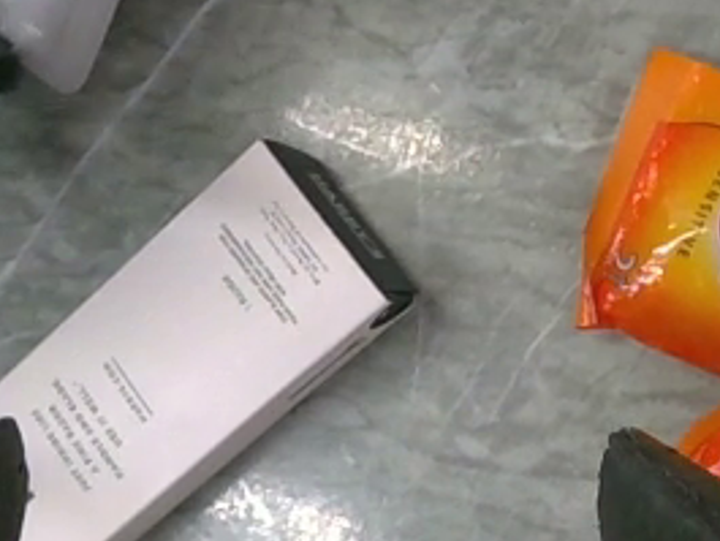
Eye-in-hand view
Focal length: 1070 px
What's the as-the-crow-flies distance from the point at (607, 72) to the point at (588, 278), in centimeters? No need to be exact. Use a full sentence.
Answer: The distance from the point at (607, 72) to the point at (588, 278) is 6 cm.
What's the 3D distance the point at (569, 180) to the point at (262, 120), in centimeters? No need to be exact. Use a full sentence.
Answer: In the real scene, the point at (569, 180) and the point at (262, 120) are separated by 9 cm, point to point.
Report the depth value at the point at (417, 526). In centimeters, please. No need to be exact. Use a full sentence.
Answer: The estimated depth of the point at (417, 526) from the camera is 30 cm.
which is nearer, the point at (262, 120) or the point at (596, 216)
Use a full sentence.
Answer: Measured from the camera, the closer of the point at (262, 120) and the point at (596, 216) is the point at (596, 216).
Is the point at (561, 77) less than 18 cm out from the lens?
Answer: no
i need the depth for the point at (569, 180)
In centimeters, please. No need to be exact. Use a full sentence.
Answer: The camera sees the point at (569, 180) at a depth of 29 cm.
